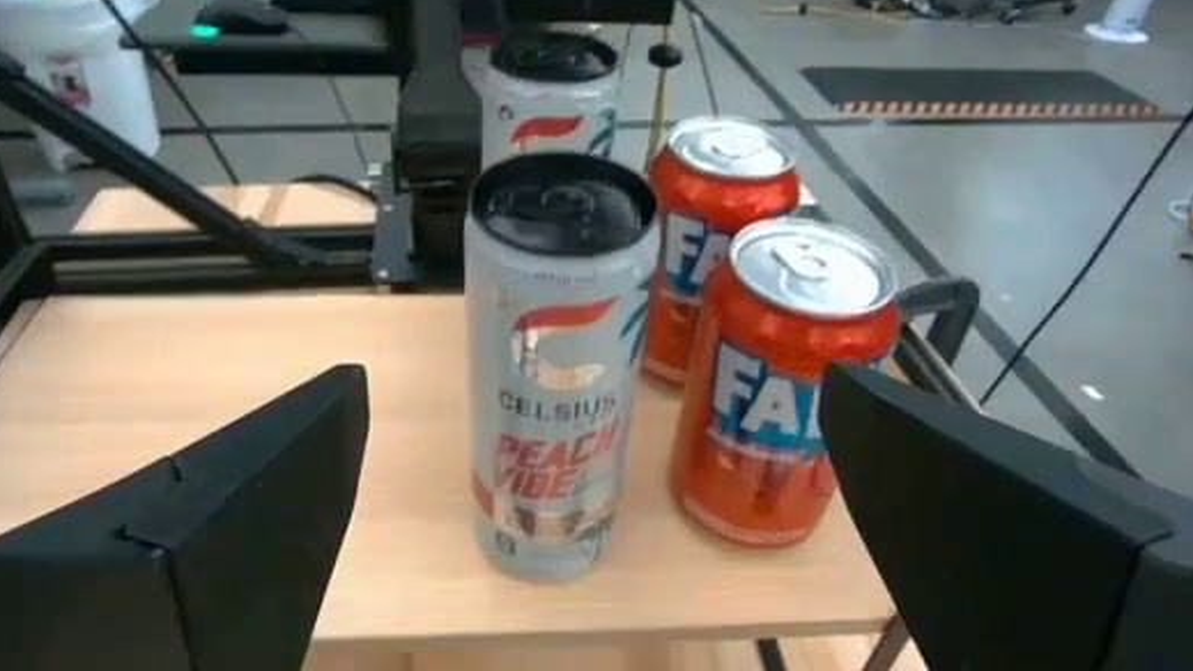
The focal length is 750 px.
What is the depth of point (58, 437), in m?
0.337
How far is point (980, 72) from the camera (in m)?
3.503
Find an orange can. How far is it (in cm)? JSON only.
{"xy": [801, 311], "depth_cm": 23.8}
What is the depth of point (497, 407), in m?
0.241
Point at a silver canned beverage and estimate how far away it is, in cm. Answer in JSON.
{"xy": [562, 221], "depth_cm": 21.0}
